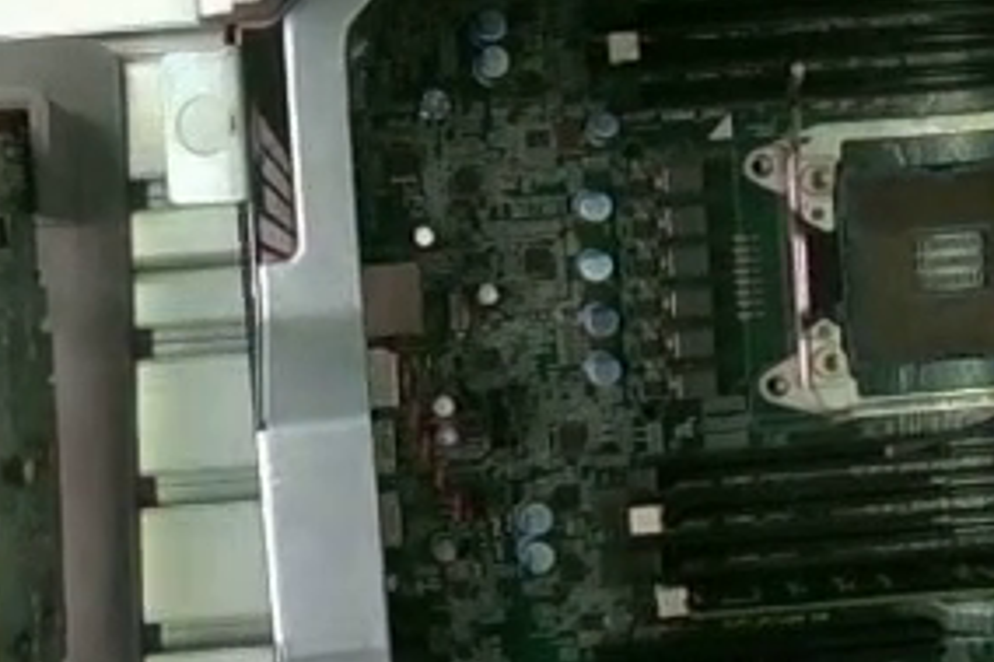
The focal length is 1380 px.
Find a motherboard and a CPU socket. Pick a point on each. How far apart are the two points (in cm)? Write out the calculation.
Motherboard: at (932, 327), depth ≈ 35.3 cm
CPU socket: at (950, 236), depth ≈ 35.3 cm
Offset in the image plane ≈ 2.4 cm
Depth offset = 35.3 − 35.3 = 0.0 cm
Total distance = √(offset in the image plane² + depth offset²) = √(2.4² + 0.0²) = 2.4 cm
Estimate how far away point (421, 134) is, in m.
0.352
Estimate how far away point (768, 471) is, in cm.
35.3
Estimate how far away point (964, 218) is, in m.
0.353
